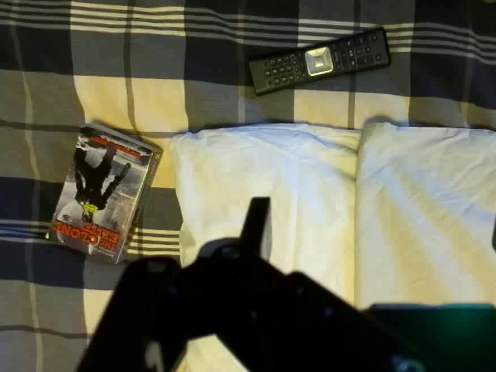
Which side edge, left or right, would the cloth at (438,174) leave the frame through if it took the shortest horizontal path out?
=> right
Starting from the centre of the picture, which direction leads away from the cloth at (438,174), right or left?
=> left
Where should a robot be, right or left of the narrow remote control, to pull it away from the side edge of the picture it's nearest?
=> left
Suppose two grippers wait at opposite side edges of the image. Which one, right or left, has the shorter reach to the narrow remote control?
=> right
